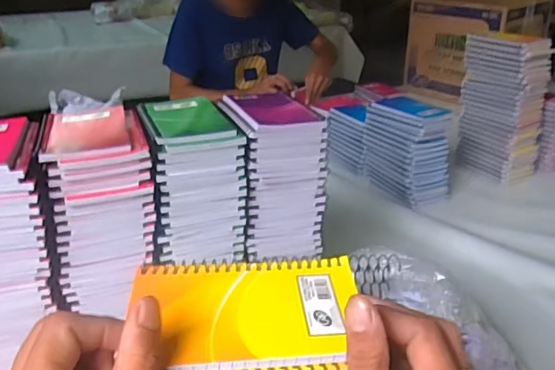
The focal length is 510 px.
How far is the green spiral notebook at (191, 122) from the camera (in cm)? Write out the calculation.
Edge pixels: (138, 107), (244, 143)
Physical size ~ 12.3 cm
Size in the image = sqrt((244 - 138)**2 + (143 - 107)**2) = 112 px
Depth = focal length * physical size / size in the image = 510 * 12.3 / 112 = 56.0 cm
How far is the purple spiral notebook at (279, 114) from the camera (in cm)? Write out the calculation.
Edge pixels: (221, 100), (325, 125)
Physical size ~ 12.2 cm
Size in the image = sqrt((325 - 221)**2 + (125 - 100)**2) = 107 px
Depth = focal length * physical size / size in the image = 510 * 12.2 / 107 = 58.1 cm
